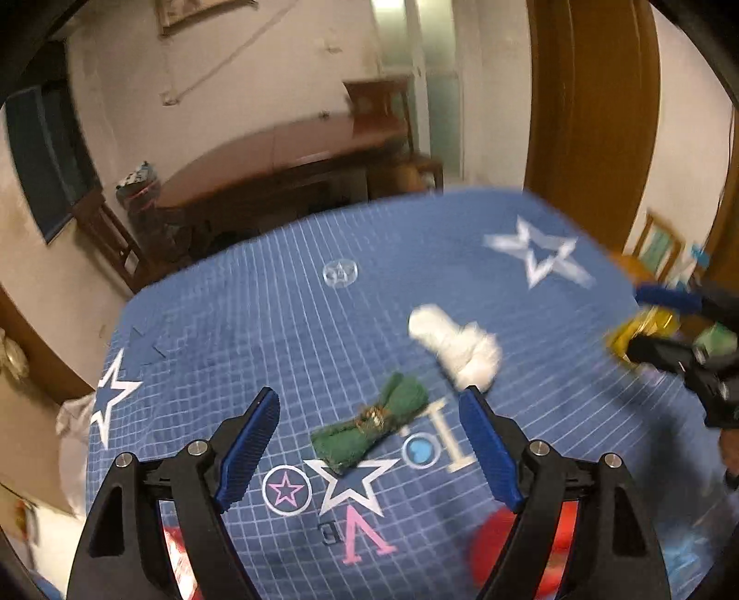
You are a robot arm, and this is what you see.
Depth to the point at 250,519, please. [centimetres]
The point at 250,519 sits about 15.6 centimetres away.

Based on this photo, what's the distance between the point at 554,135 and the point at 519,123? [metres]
approx 0.289 metres

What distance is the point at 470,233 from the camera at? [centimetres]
Roughly 35.8 centimetres.

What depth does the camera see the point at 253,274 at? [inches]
Maybe 13.6 inches.

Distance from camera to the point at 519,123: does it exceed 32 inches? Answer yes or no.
Yes

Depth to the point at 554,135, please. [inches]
47.7 inches, roughly.

